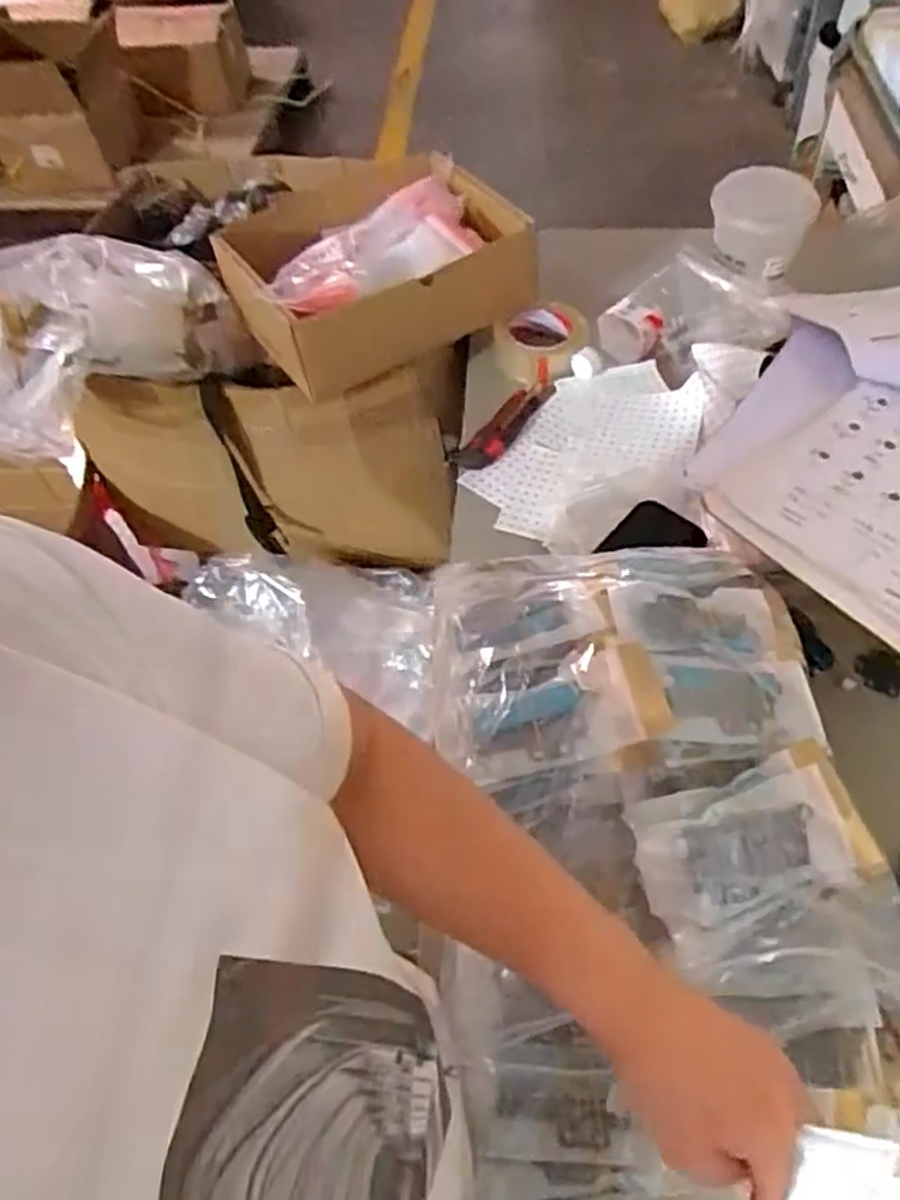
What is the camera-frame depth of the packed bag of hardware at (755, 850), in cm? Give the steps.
Edges: (637, 870), (853, 805)
Real size across the view ≈ 14.2 cm
Apparent size = √((853 − 637)² + (870 − 805)²) = 226 px
Focal length ≈ 790 px
Depth = focal length × real size / apparent size = 790 × 14.2 / 226 = 49.6 cm
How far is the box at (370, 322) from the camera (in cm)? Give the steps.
Edges: (248, 328), (519, 208)
Real size across the view ≈ 33.0 cm
Apparent size = √((519 − 248)² + (328 − 208)²) = 296 px
Depth = focal length × real size / apparent size = 790 × 33.0 / 296 = 88.1 cm
